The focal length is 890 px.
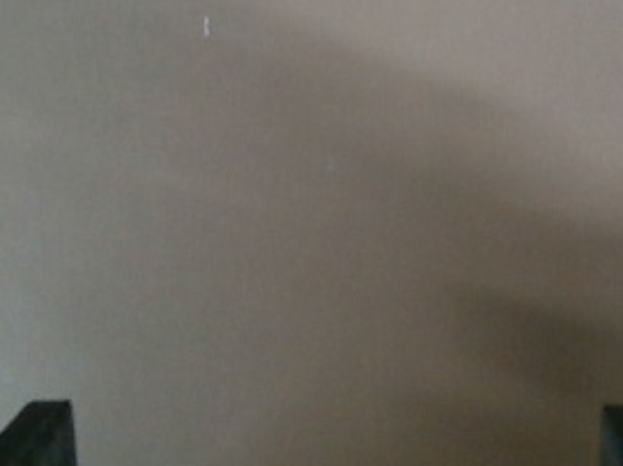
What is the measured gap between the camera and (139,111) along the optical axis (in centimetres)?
23.9

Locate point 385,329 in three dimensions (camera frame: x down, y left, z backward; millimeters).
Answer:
(27, -21, -259)

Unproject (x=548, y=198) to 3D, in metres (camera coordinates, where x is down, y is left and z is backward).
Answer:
(-0.009, -0.061, -0.227)

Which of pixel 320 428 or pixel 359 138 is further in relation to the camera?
pixel 320 428

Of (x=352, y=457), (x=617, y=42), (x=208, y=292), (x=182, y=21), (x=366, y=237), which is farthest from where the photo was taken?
(x=352, y=457)

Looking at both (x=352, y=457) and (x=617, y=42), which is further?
(x=352, y=457)

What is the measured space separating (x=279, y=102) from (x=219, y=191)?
0.108ft

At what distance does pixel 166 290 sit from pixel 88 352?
38 millimetres

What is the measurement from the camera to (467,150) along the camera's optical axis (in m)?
0.225

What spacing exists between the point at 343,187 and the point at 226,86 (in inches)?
1.60

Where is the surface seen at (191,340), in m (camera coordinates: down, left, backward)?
(0.031, 0.035, -0.276)

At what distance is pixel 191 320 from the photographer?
27.2cm

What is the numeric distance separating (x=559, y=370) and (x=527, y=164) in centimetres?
6.6

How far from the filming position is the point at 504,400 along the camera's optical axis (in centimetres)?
26.3

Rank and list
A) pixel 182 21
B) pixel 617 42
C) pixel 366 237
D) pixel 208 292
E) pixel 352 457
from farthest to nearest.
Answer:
pixel 352 457
pixel 208 292
pixel 366 237
pixel 182 21
pixel 617 42

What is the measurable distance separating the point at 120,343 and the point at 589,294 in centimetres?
14.0

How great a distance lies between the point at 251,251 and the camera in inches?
10.03

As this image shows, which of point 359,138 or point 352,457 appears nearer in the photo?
point 359,138

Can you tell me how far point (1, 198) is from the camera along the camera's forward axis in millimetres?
264

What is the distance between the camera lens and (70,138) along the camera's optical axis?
248 millimetres

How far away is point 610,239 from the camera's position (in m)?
0.229

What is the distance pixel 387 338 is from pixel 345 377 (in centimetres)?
2.0

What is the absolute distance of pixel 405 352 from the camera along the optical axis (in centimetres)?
26.1
